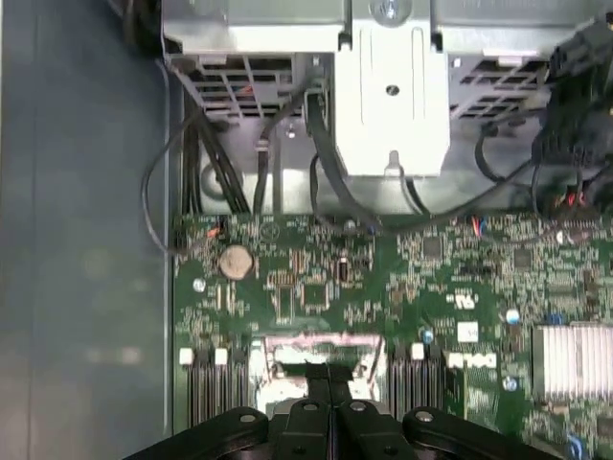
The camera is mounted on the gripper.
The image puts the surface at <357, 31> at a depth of 16.1 cm.
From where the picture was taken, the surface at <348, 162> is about 15.9 cm away.
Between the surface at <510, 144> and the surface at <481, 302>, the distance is 11.1 cm.
